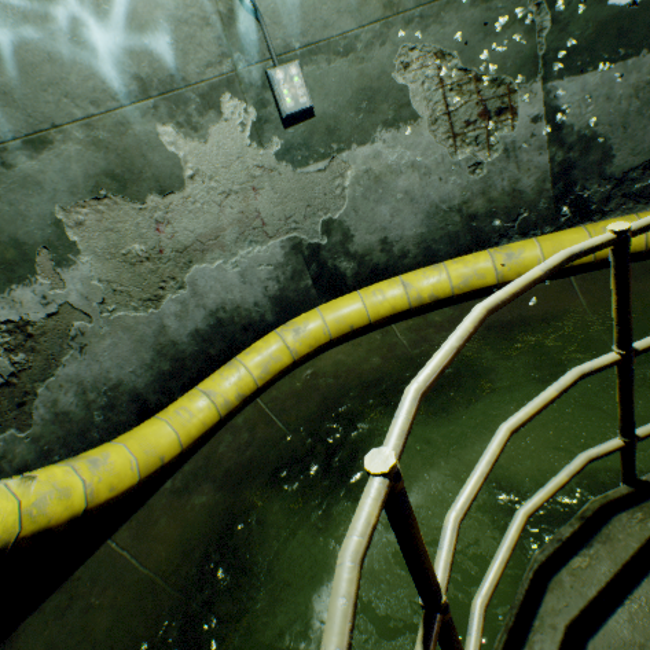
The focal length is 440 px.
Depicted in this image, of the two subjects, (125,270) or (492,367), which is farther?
(492,367)

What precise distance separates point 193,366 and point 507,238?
360 cm

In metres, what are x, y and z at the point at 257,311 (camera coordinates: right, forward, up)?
(-0.70, 4.65, 0.16)

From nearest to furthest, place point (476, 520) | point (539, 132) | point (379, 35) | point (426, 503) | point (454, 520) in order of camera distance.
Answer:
point (454, 520)
point (476, 520)
point (426, 503)
point (379, 35)
point (539, 132)

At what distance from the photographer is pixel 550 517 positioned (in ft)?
9.78

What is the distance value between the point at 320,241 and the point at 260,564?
2.93 meters

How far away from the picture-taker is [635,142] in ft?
13.4

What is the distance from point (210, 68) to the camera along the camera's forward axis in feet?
11.7

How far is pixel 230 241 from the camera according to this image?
168 inches

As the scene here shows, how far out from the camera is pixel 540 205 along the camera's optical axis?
4.52 metres

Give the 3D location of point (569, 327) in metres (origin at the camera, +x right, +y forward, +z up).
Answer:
(2.38, 4.19, -0.02)

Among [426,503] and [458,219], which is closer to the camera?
[426,503]

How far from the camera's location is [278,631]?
3015mm

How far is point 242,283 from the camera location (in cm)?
447

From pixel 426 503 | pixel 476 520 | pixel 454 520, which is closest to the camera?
pixel 454 520

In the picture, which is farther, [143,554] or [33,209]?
[143,554]

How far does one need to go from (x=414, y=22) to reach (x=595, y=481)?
3949 millimetres

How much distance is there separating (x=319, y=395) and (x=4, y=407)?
2.53m

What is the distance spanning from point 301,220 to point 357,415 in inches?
79.4

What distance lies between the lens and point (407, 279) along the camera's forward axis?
4.63 m

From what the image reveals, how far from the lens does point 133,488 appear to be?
354 centimetres

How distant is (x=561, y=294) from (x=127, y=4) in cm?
456

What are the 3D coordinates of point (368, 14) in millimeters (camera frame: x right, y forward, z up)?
(382, 3582, 2684)
